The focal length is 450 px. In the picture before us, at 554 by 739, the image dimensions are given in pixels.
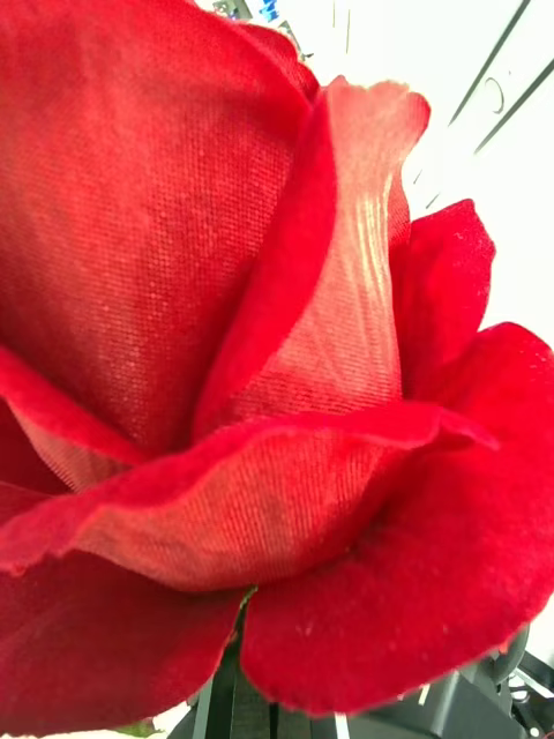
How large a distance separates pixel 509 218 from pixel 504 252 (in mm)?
449

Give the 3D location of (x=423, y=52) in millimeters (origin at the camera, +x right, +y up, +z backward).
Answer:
(1220, 2612, -3678)

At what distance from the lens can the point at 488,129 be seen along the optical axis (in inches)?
134.87

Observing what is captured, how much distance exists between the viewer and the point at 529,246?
3781 millimetres

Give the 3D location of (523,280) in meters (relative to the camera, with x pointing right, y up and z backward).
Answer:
(2.306, 0.833, -4.164)

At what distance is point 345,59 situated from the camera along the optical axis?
5134 millimetres

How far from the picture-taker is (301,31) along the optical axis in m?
5.03

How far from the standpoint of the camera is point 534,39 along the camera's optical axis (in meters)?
2.54

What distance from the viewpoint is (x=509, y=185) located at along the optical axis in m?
3.58

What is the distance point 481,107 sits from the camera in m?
3.37

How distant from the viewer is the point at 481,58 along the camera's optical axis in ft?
9.97

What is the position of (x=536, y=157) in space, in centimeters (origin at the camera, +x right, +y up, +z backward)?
(180.6, 146.8, -309.2)

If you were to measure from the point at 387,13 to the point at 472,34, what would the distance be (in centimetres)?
126.5

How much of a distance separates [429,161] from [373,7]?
1467 millimetres

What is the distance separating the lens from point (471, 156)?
3.88 meters
